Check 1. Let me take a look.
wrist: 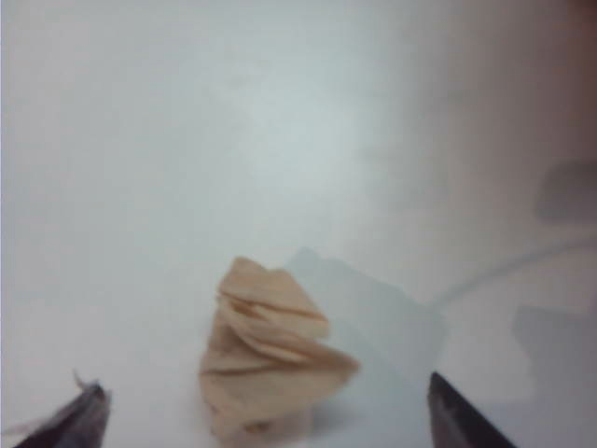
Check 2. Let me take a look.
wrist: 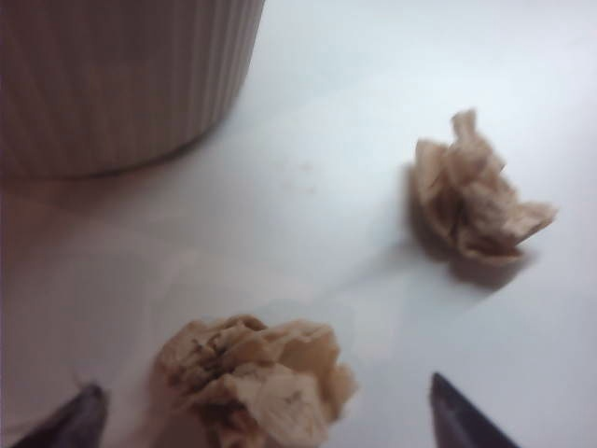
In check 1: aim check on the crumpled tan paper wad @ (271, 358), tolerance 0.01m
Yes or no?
No
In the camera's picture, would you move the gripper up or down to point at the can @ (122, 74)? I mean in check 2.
up
